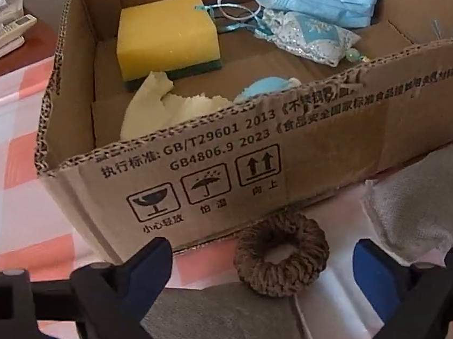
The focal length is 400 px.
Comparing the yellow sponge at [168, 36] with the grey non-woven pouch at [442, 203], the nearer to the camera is the grey non-woven pouch.
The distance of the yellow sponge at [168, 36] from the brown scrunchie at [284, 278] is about 0.177 meters.
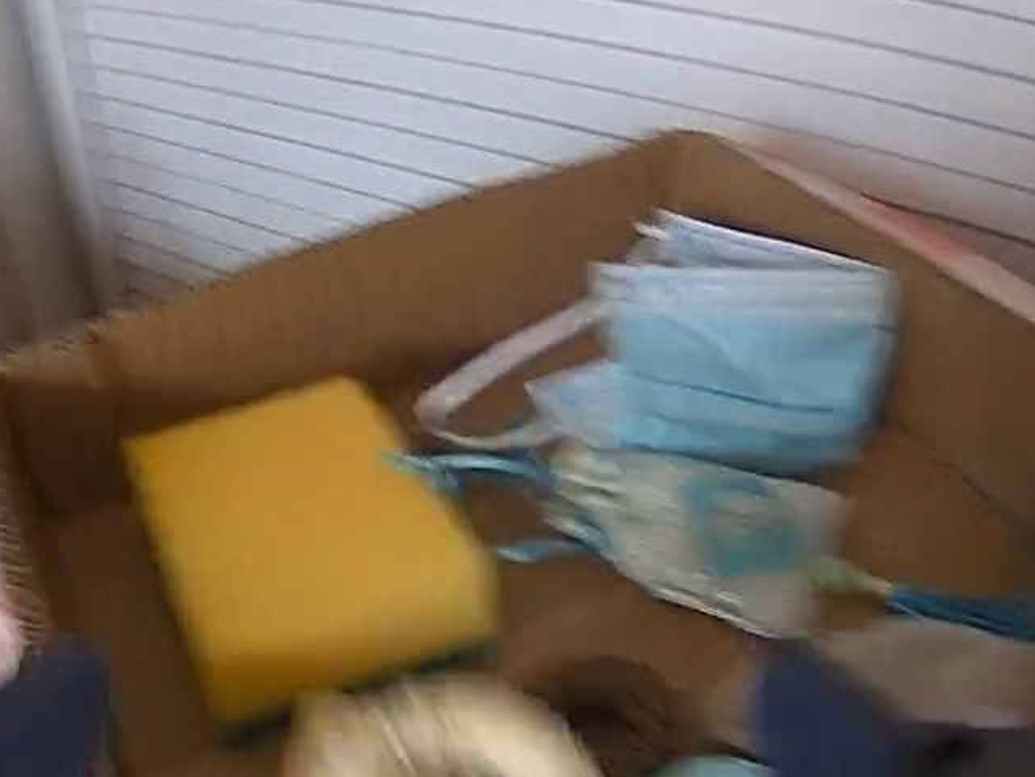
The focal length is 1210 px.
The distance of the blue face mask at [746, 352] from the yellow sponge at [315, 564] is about 0.132 meters.
